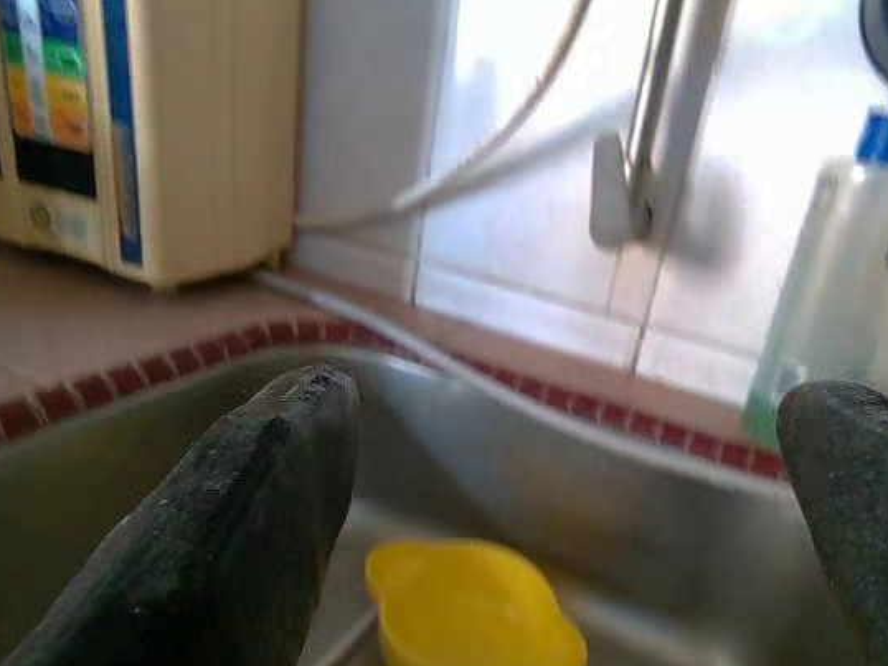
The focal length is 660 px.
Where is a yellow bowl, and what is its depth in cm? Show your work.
Pixel: (467, 628)
Endpoints: (380, 643), (556, 600)
Size in the image = sqrt((556 - 380)^2 + (643 - 600)^2) = 181 px
Real size: about 11.1 cm
Distance = focal length * real size / size in the image = 660 * 11.1 / 181 = 40.5 cm
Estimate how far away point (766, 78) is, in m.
0.419
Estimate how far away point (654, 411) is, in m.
0.447
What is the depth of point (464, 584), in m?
0.434
